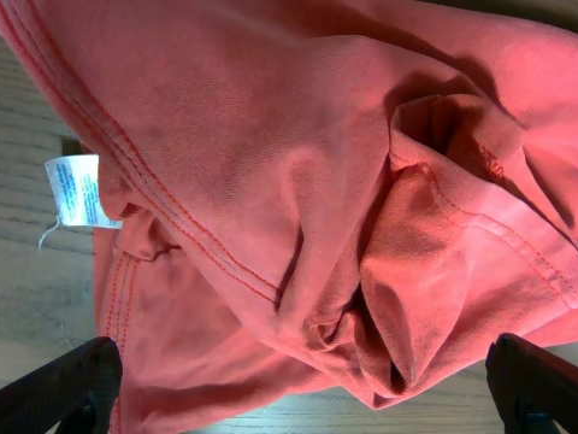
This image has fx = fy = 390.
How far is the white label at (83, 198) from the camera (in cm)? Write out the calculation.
Actual size ≈ 2.9 cm
Endpoints: (72, 156), (91, 226)
Apparent size = sqrt((91 - 72)^2 + (226 - 156)^2) = 73 px
Distance from the camera = focal length * actual size / apparent size = 390 * 2.9 / 73 = 15.5 cm
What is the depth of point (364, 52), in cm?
15.1
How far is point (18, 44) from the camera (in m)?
0.129
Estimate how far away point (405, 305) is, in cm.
17.7
